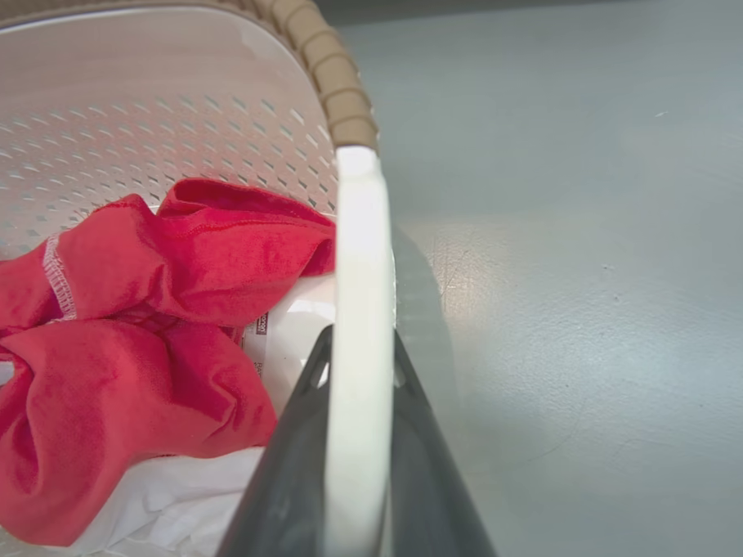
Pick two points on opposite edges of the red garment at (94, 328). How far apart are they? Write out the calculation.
True size ≈ 14.1 cm
Edges: (53, 545), (118, 201)
Size in pixels = √((118 - 53)² + (545 - 201)²) = 350 px
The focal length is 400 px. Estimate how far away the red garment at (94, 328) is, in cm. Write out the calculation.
Depth = focal length · true size / size in pixels = 400 · 14.1 / 350 = 16.1 cm
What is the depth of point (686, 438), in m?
0.178
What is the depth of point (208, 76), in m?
0.141
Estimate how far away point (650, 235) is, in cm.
19.1
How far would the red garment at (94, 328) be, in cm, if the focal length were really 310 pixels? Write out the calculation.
Depth = focal length · true size / size in pixels = 310 · 14.1 / 350 = 12.5 cm
